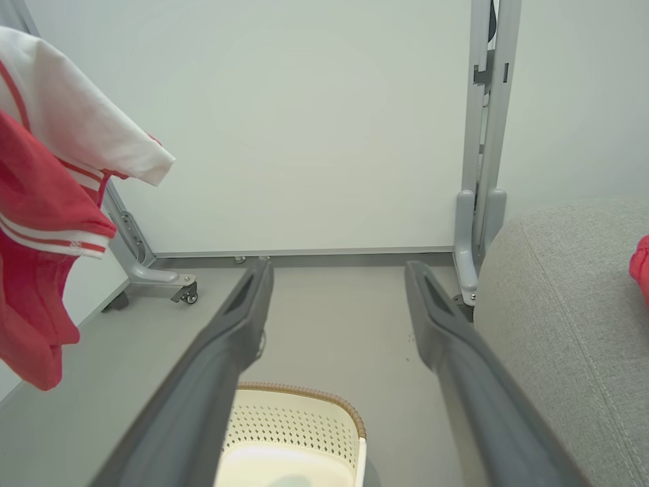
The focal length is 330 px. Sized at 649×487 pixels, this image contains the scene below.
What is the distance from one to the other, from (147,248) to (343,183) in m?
0.695

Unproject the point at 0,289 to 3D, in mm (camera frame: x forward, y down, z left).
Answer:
(171, 25, 173)

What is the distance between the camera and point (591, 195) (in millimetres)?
728

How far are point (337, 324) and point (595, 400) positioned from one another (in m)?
0.582

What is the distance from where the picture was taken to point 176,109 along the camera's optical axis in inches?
31.67

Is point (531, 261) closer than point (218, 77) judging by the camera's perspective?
Yes

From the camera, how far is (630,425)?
237 millimetres

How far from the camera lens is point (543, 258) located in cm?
40.5

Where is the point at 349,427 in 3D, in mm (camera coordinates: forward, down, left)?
(479, 266, -37)

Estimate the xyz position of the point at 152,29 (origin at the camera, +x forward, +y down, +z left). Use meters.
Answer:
(0.710, -0.468, 0.376)

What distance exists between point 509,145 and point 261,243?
0.684 m

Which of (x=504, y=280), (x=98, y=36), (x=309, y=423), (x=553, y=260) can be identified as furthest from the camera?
(x=98, y=36)

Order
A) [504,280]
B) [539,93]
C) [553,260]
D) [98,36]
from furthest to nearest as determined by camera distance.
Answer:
[98,36] → [539,93] → [504,280] → [553,260]

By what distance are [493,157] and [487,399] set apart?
0.779 metres

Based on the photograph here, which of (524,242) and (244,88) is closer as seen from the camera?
(524,242)

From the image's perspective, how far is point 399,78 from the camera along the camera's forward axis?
680mm

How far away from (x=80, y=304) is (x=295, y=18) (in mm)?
847

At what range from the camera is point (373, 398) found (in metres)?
0.640

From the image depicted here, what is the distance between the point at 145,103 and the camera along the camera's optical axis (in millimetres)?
810

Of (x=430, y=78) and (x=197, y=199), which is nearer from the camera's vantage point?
(x=430, y=78)

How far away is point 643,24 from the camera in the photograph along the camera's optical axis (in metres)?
0.549

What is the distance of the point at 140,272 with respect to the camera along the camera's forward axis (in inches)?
37.94

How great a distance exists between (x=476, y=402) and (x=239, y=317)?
5.6 centimetres
